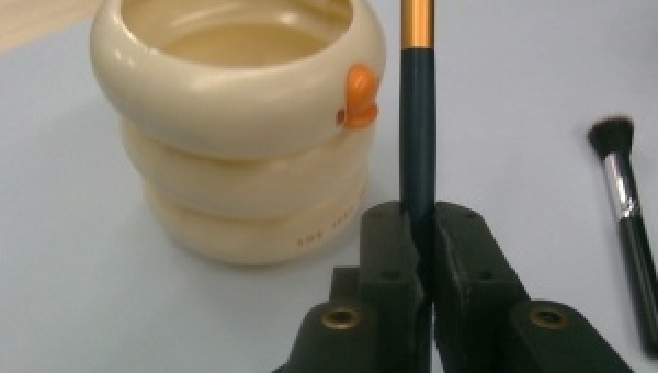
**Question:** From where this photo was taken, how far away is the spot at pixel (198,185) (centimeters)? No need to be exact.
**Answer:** approx. 17 cm

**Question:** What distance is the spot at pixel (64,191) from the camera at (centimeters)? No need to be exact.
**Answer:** approx. 24 cm

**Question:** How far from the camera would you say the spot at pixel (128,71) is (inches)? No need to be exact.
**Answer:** approx. 6 in

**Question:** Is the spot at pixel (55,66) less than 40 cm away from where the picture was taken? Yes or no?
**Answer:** yes

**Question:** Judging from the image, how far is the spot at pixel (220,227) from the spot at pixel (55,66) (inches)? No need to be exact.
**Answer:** approx. 7 in

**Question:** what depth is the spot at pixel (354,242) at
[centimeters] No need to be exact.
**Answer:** approx. 23 cm

